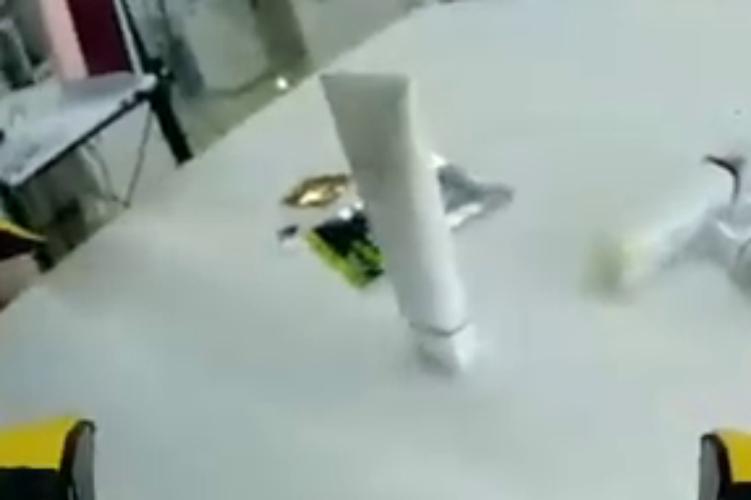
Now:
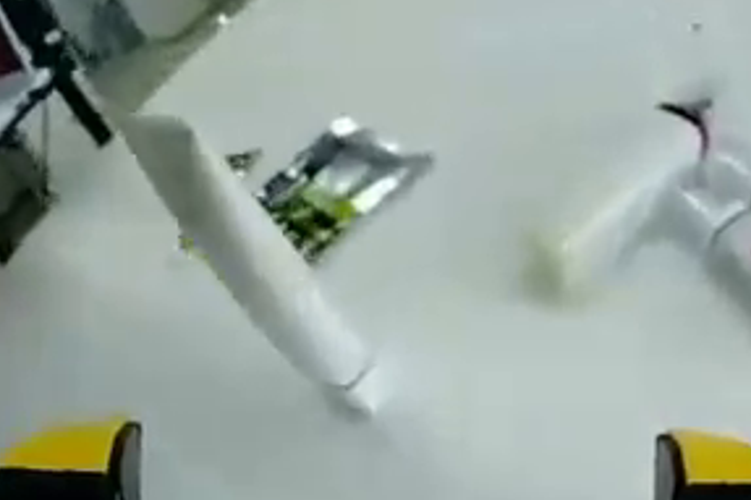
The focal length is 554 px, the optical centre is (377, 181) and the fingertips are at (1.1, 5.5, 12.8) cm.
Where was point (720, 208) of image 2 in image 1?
[745, 231]
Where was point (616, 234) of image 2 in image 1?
[664, 247]
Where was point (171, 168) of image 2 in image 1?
[372, 112]
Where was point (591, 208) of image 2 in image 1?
[645, 226]
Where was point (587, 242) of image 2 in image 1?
[642, 248]
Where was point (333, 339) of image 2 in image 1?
[447, 284]
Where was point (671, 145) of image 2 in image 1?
[711, 187]
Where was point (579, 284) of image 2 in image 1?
[633, 282]
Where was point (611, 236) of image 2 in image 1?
[660, 248]
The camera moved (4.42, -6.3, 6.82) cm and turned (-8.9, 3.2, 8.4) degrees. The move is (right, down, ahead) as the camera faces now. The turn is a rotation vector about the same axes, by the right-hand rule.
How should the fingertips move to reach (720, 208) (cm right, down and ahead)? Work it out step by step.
In image 1: (745, 231)
Lens distortion: noticeable, but triangulation still works here
Corrected for the turn = (745, 231) rotated by (8.9, -3.2, -8.4) degrees = (701, 94)
Parallax in y = 94 - 208 = -114 px
Pixels from centre = 94 - 181 = -87 px
Depth = (focal length * move down - pixels from centre * move ahead) / parallax = (554 * (-6.3) - (-87) * 6.82) / (-114) = (-3490.2 - (-593.34)) / (-114) = -2896.86 / (-114) = 25.4 cm
Right of the camera ≈ 18.2 cm
Down from the camera ≈ 1.4 cm
Offset = (right, down, depth) - fingertips = (18.2, 1.4, 25.4) - (1.1, 5.5, 12.8) = (17.1, -4.1, 12.6) cm
Between the fingers? no
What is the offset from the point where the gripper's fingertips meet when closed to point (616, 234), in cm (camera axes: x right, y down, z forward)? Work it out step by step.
In image 1: (664, 247)
Lens distortion: noticeable, but triangulation still works here
Corrected for the turn = (664, 247) rotated by (8.9, -3.2, -8.4) degrees = (626, 121)
Parallax in y = 121 - 234 = -113 px
Pixels from centre = 121 - 181 = -60 px
Depth = (focal length * move down - pixels from centre * move ahead) / parallax = (554 * (-6.3) - (-60) * 6.82) / (-113) = (-3490.2 - (-409.2)) / (-113) = -3081 / (-113) = 27.3 cm
Right of the camera ≈ 12.6 cm
Down from the camera ≈ 2.8 cm
Offset = (right, down, depth) - fingertips = (12.6, 2.8, 27.3) - (1.1, 5.5, 12.8) = (11.5, -2.7, 14.5) cm
Between the fingers? no
